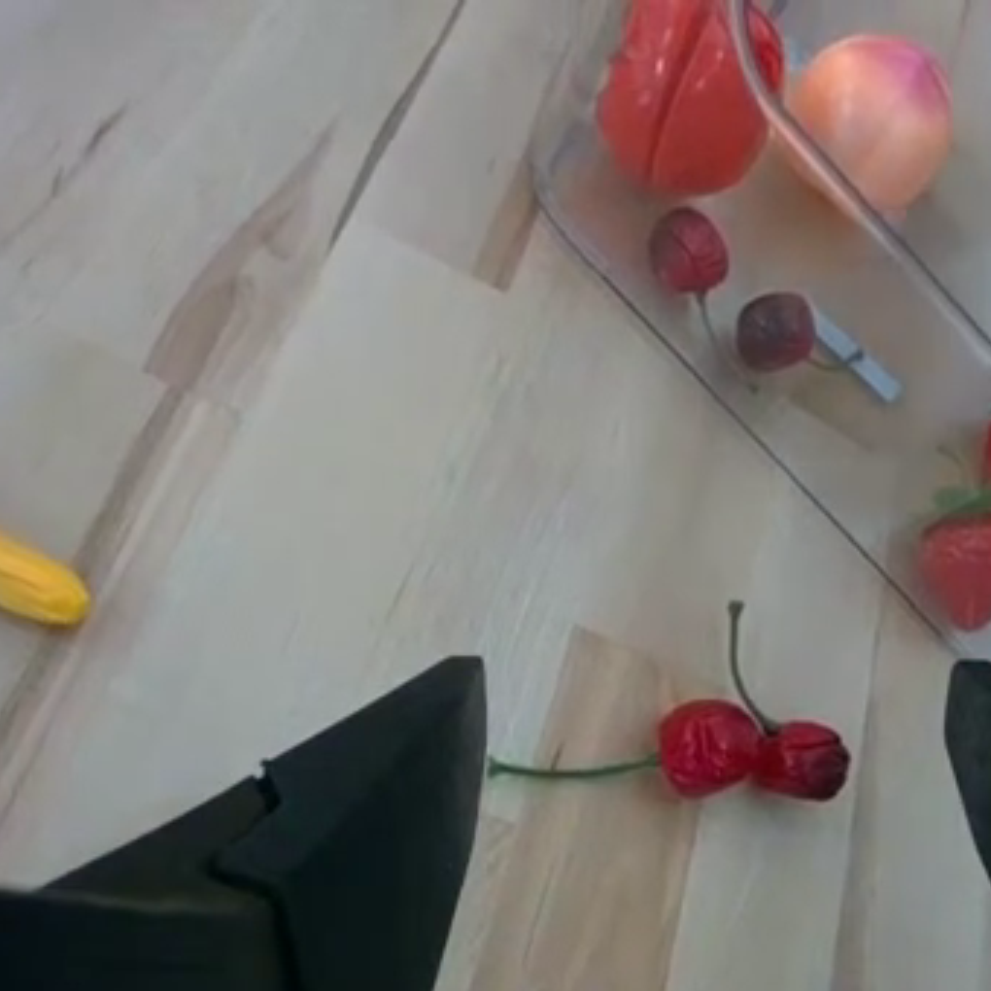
Operator: gripper pushed 10 in where it points... still short of the stem at (773,730)?
Robot: No.
Operator: To center the stem at (773,730) on the gripper's axis, what sideways and vertical motion is required?
Robot: Right: 1.0 in, then down: 2.8 in.
